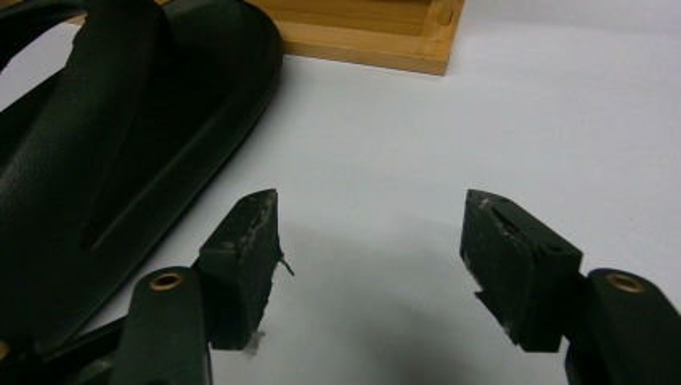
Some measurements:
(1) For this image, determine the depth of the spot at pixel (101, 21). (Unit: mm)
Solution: 130 mm or so.
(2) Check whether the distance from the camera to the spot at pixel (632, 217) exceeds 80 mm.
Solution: yes
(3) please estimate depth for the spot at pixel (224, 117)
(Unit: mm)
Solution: About 158 mm.
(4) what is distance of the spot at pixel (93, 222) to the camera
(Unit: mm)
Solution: That's 120 mm.
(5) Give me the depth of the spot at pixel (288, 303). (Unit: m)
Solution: Somewhere near 0.130 m.
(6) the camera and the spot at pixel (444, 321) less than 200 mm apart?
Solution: yes
